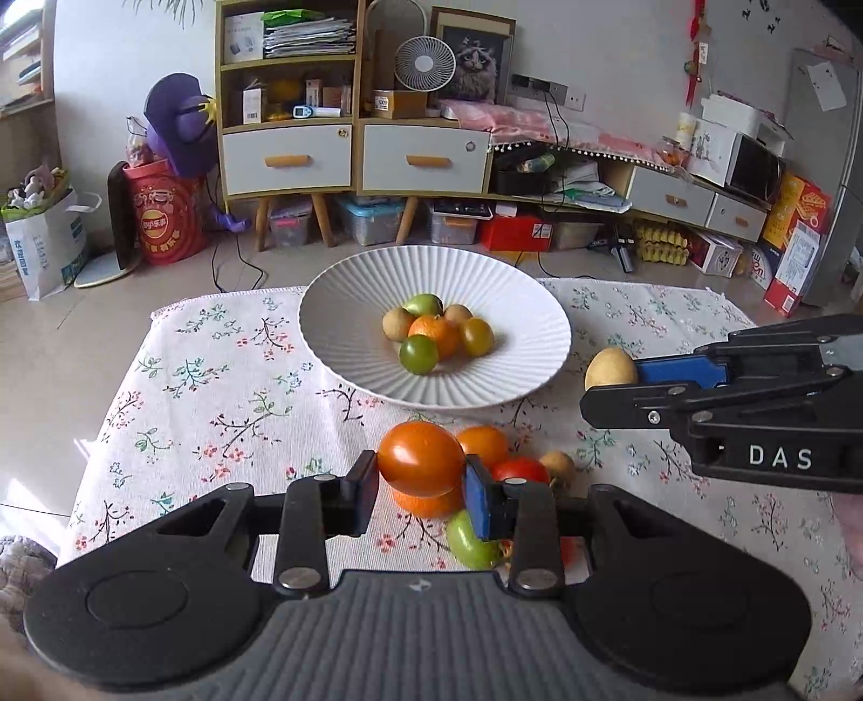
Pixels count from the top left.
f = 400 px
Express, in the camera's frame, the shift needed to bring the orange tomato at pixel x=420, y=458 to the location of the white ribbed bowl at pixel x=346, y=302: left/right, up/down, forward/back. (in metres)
0.061 left; 0.086 up; 0.179 forward
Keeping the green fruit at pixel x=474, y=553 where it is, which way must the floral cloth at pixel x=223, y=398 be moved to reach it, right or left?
right
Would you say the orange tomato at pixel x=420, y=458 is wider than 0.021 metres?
Yep.
